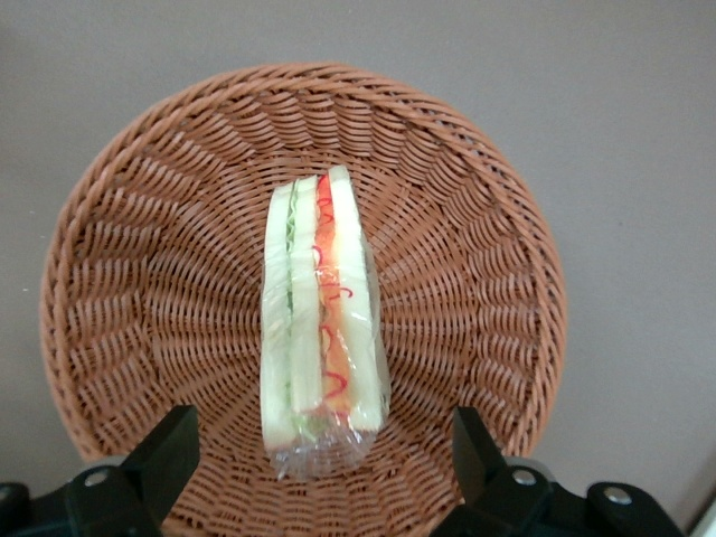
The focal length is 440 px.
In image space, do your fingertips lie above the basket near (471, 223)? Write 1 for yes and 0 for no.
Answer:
0.
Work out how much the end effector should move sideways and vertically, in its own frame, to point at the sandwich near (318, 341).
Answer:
Left: 1 cm, up: 2 cm.
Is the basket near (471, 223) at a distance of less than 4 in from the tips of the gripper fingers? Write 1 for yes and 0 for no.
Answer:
0
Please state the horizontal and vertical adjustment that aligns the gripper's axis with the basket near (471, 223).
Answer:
Right: 8 cm, up: 7 cm.
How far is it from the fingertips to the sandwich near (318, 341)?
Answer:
3 cm.
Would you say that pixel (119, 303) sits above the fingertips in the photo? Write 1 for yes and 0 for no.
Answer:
1.
